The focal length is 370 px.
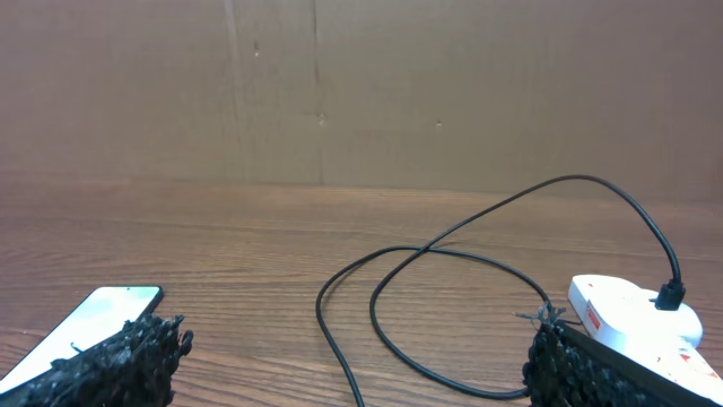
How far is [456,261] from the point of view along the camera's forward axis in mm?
440

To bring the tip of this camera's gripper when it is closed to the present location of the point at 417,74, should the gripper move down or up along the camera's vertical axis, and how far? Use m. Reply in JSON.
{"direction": "up", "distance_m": 0.230}

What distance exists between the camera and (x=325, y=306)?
0.373m

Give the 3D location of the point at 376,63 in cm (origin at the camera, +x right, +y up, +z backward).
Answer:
(2.9, 21.2, -56.2)

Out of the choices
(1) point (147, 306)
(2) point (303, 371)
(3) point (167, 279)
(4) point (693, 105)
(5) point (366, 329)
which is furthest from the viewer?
(4) point (693, 105)

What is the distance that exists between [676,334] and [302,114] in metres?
0.535

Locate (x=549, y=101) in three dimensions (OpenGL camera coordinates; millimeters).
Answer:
(287, 150, -545)

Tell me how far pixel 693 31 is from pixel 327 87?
1.664ft

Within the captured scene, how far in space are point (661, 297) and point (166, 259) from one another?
19.81 inches

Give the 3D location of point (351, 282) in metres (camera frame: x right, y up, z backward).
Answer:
(-0.007, -0.089, -0.408)

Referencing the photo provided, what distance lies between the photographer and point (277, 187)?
657 mm

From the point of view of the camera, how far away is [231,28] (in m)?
0.576

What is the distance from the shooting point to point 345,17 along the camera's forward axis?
1.784 ft

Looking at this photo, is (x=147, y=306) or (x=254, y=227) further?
(x=254, y=227)

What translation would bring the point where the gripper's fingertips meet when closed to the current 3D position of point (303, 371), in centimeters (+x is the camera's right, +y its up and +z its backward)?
(-4.5, -10.6, -20.9)

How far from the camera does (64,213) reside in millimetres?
583

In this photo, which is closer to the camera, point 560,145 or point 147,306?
point 147,306

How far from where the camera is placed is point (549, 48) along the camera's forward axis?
1.694 feet

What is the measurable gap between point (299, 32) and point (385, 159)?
0.242m

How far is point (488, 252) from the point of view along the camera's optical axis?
45.6cm

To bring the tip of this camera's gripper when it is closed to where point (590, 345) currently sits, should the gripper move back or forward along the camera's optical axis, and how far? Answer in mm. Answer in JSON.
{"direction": "back", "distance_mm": 19}

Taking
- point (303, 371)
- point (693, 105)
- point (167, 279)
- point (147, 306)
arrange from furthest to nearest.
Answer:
1. point (693, 105)
2. point (167, 279)
3. point (147, 306)
4. point (303, 371)

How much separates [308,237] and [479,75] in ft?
1.140

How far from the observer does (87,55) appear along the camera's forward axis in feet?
2.074

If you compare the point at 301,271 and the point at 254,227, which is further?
the point at 254,227

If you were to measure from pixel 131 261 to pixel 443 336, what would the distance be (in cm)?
38.1

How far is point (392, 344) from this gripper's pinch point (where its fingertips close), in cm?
25.1
